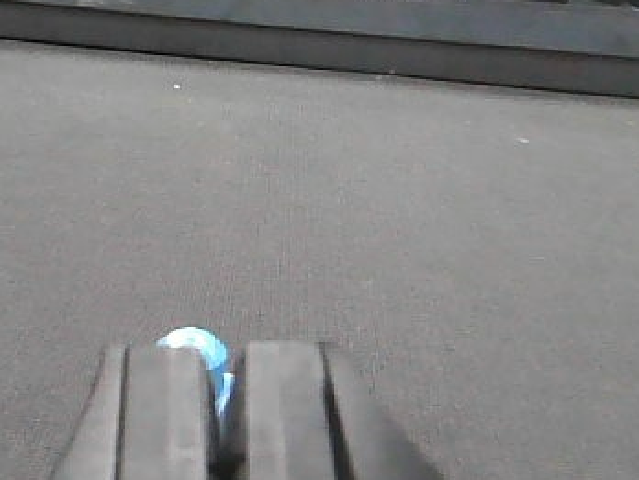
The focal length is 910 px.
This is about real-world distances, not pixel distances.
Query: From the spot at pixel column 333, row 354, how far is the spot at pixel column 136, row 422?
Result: ~2.6 centimeters
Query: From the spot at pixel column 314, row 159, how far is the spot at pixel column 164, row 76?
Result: ~23.3 centimeters
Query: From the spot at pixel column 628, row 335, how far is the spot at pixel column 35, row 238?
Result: ~32.3 centimeters
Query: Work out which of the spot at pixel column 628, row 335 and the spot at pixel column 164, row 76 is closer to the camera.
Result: The spot at pixel column 628, row 335 is nearer the lens.
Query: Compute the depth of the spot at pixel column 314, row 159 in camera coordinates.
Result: Looks like 68.0 centimeters.
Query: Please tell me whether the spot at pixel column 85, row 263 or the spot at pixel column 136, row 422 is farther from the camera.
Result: I think the spot at pixel column 85, row 263.
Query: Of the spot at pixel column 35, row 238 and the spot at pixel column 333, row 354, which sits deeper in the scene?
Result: The spot at pixel column 35, row 238.
